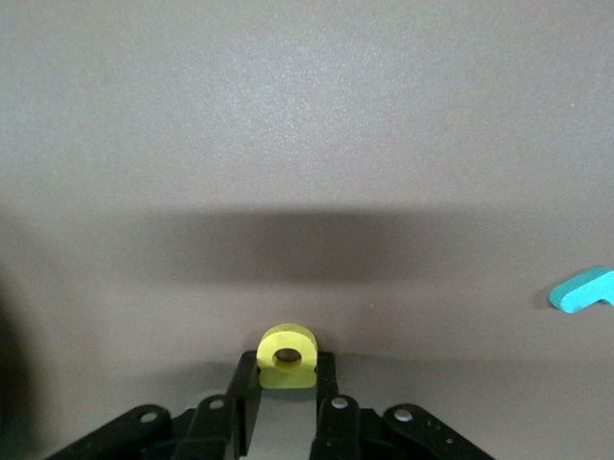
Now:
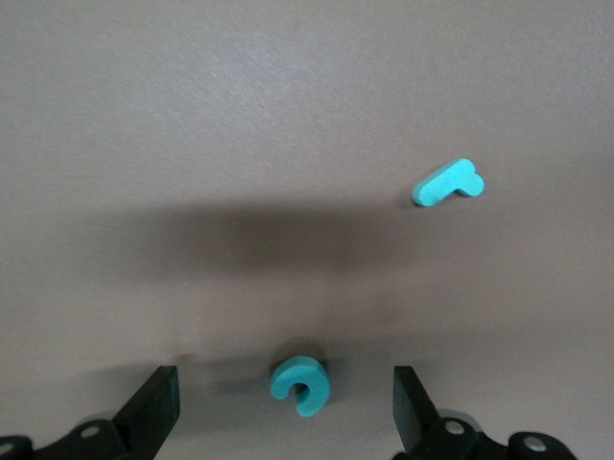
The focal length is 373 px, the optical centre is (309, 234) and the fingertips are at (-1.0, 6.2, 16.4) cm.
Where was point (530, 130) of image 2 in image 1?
out of view
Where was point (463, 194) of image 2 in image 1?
[607, 303]
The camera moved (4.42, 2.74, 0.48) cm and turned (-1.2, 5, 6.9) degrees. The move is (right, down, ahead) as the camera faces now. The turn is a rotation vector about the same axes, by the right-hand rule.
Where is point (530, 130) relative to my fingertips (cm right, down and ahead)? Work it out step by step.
Same point in image 1: out of view, so can't triangulate
Depth ≈ 15.4 cm
Right of the camera = (x − centre x) × depth ÷ focal length = (530 − 309) × 15.4 ÷ 373 = 9.1 cm
Down from the camera = (y − centre y) × depth ÷ focal length = (130 − 234) × 15.4 ÷ 373 = -4.3 cm
Offset = (right, down, depth) − fingertips = (9.1, -4.3, 15.4) − (-1.0, 6.2, 16.4) = (10.1, -10.5, -1.0) cm
Would the fingertips close on that exact spot? no
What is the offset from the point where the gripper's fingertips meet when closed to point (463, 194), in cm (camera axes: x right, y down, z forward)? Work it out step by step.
Same point in image 1: (607, 303)
Lens distortion: small
Without the rotation = (607, 303) rotated by (1.2, -5, -6.9) degrees = (562, 259)
Shift in x = 562 − 463 = 99 px
Pixels from centre = 562 − 309 = 253 px
Depth = (focal length × move right − pixels from centre × move ahead) ÷ shift = (373 × 4.42 − 253 × 0.48) ÷ 99 = (1648.66 − 121.44) ÷ 99 = 1527.22 ÷ 99 = 15.4 cm
Right of the camera = (x − centre x) × depth ÷ focal length = (463 − 309) × 15.4 ÷ 373 = 6.4 cm
Down from the camera = (y − centre y) × depth ÷ focal length = (194 − 234) × 15.4 ÷ 373 = -1.7 cm
Offset = (right, down, depth) − fingertips = (6.4, -1.7, 15.4) − (-1.0, 6.2, 16.4) = (7.4, -7.9, -1.0) cm
Would the fingertips close on that exact spot? no
